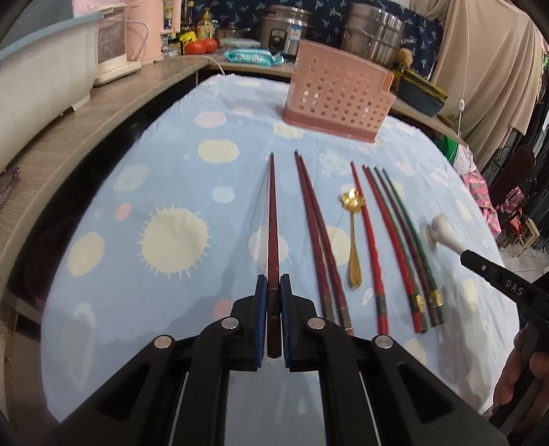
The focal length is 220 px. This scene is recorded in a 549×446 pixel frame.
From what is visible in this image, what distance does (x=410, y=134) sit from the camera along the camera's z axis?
491mm

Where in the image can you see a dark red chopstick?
(272, 220)

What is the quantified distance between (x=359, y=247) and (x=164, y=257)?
0.599 feet

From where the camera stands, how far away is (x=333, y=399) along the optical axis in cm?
4.0

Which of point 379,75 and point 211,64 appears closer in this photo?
point 379,75

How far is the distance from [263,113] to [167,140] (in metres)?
0.170

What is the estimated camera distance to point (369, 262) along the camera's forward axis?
0.655ft

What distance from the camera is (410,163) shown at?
1.183ft

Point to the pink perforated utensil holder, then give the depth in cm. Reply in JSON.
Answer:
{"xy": [339, 96], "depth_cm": 30.0}

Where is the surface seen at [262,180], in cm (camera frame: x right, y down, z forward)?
(-1.3, -4.8, 24.2)

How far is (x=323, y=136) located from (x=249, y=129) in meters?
0.121

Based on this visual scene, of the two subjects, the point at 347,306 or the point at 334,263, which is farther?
the point at 334,263

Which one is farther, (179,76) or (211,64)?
(211,64)

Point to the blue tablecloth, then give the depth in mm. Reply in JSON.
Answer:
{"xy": [159, 178], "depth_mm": 216}

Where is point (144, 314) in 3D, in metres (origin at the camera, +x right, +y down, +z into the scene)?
(-0.097, 0.068, 0.132)

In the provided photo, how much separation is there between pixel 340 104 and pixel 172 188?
285 mm

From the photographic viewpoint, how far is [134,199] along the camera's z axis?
193 millimetres

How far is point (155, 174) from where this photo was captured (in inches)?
8.62

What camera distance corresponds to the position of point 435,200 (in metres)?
0.300

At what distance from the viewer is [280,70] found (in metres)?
0.572
